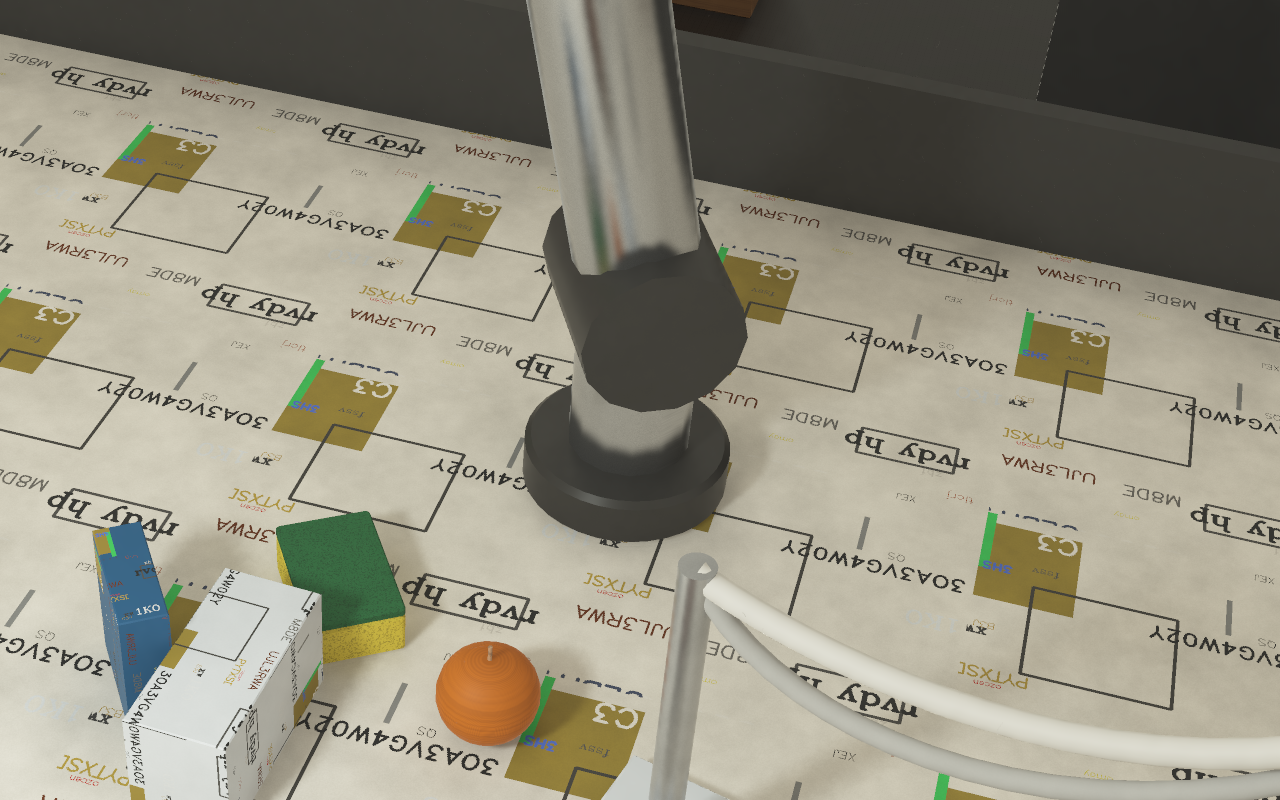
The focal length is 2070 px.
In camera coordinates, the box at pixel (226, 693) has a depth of 3.6 ft.
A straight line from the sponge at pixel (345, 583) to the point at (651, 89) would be 1.1 ft long.
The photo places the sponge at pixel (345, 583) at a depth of 4.0 ft.
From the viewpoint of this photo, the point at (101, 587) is 3.8 ft away.
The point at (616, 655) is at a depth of 4.1 ft.
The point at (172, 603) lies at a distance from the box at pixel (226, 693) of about 0.5 ft.
